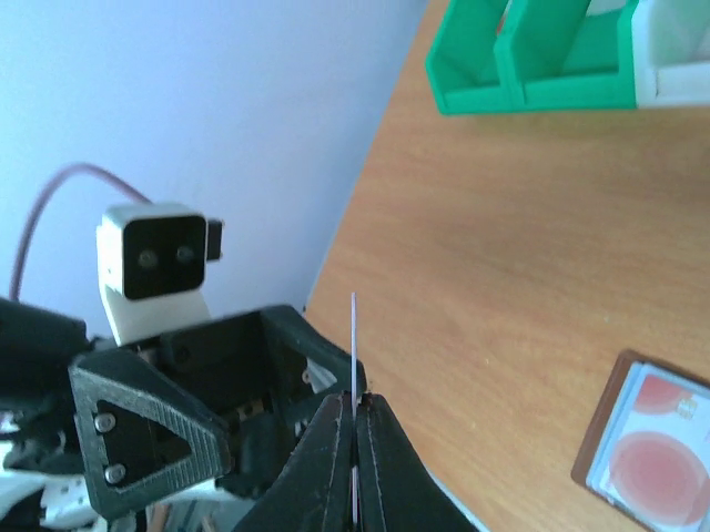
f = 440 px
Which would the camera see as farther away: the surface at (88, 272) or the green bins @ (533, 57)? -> The surface at (88, 272) lies farther out.
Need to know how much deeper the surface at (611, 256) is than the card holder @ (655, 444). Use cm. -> Around 7.0 cm deeper.
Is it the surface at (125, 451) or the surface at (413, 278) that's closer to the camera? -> The surface at (125, 451) sits closer.
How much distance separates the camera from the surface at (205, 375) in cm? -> 21.9 cm or so.
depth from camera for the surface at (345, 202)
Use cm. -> Close to 79.4 cm.
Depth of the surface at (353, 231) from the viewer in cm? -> Close to 67.7 cm.
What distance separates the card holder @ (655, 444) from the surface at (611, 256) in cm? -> Straight line: 14.2 cm.
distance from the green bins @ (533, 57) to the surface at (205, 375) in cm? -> The distance is about 40.7 cm.
